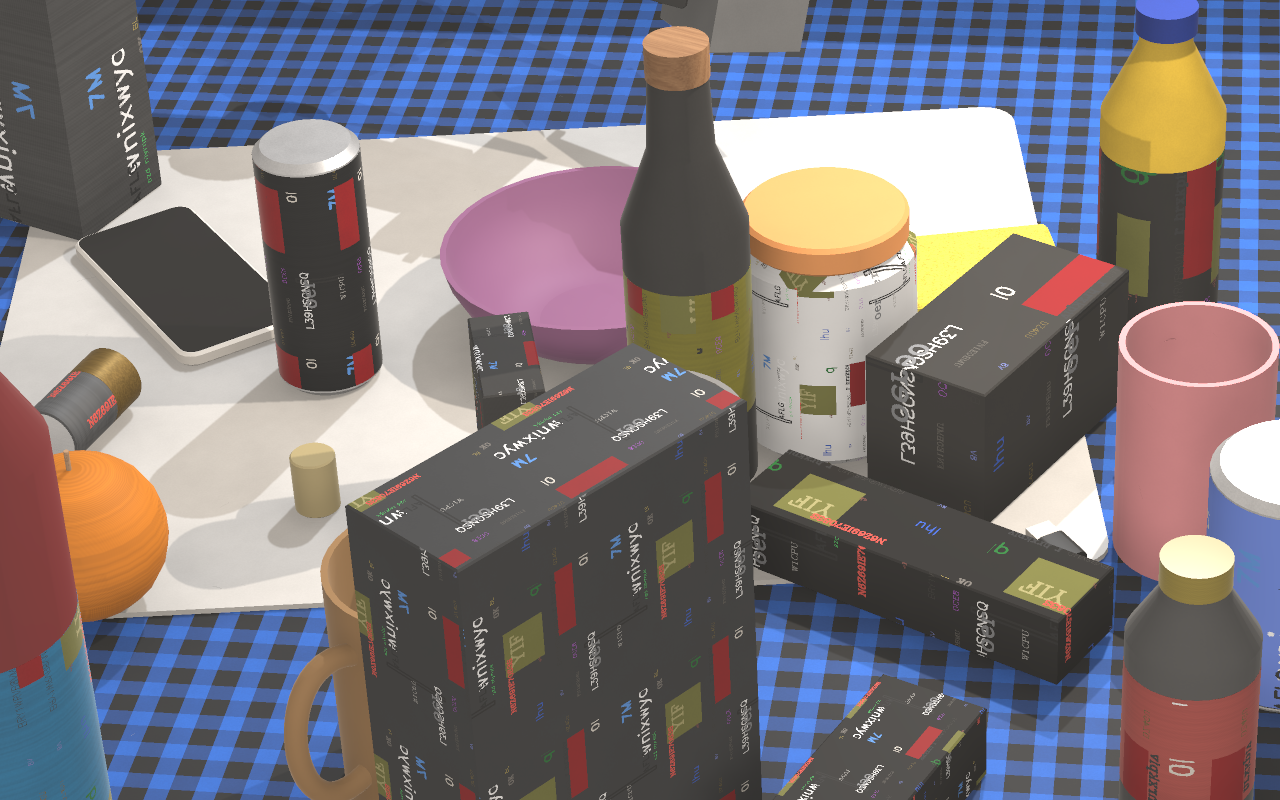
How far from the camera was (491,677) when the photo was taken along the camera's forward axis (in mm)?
1337

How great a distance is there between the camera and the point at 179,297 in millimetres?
1845

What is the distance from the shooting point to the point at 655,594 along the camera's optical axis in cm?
139.1

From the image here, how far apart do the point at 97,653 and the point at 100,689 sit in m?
0.027

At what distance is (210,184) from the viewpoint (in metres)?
1.960

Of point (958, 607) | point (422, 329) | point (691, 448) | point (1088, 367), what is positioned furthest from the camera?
point (422, 329)

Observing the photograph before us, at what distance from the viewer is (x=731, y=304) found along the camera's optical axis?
64.18 inches

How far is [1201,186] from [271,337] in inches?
18.95

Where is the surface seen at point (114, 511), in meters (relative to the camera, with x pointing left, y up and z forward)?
(0.237, -0.050, 1.586)

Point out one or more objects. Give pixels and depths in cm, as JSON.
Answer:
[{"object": "bottle", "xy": [688, 229], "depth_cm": 160.3}]

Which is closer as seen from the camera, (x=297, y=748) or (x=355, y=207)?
(x=297, y=748)

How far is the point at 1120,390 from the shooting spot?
158.8cm

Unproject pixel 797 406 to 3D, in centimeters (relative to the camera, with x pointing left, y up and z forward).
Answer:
(-7.5, -0.3, 168.0)

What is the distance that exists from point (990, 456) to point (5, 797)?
19.76 inches

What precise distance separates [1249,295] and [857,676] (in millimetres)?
375

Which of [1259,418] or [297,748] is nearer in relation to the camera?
[297,748]

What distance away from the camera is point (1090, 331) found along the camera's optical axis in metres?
1.681

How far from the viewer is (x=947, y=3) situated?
82.85 inches
